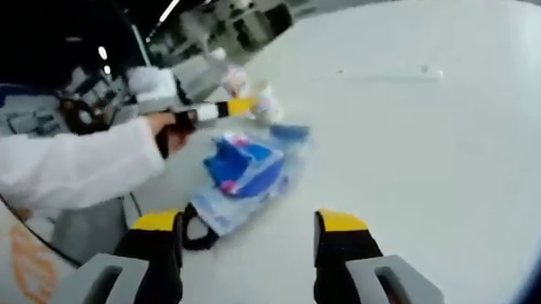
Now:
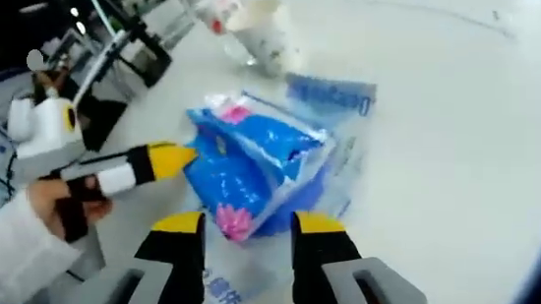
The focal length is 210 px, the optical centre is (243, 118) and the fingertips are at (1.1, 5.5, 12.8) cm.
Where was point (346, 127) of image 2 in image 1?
[292, 150]
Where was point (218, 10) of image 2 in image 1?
[234, 84]
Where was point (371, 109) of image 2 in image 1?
[306, 141]
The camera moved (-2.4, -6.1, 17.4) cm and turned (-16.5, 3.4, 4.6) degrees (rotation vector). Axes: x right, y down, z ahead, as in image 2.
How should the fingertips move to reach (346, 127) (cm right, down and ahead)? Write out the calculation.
In image 1: (292, 150)
Lens distortion: too large to triangulate
Depth by eye ≈ 15.2 cm
Right of the camera ≈ 8.2 cm
Down from the camera ≈ 0.7 cm
Offset = (right, down, depth) − fingertips = (8.2, 0.7, 15.2) − (1.1, 5.5, 12.8) = (7.1, -4.8, 2.4) cm
Between the fingers? no
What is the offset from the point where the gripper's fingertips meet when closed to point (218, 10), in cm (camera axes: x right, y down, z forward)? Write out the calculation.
In image 1: (234, 84)
Lens distortion: too large to triangulate
Depth by eye ≈ 22.2 cm
Right of the camera ≈ -2.9 cm
Down from the camera ≈ -12.8 cm
Offset = (right, down, depth) − fingertips = (-2.9, -12.8, 22.2) − (1.1, 5.5, 12.8) = (-4.0, -18.3, 9.4) cm
Between the fingers? no
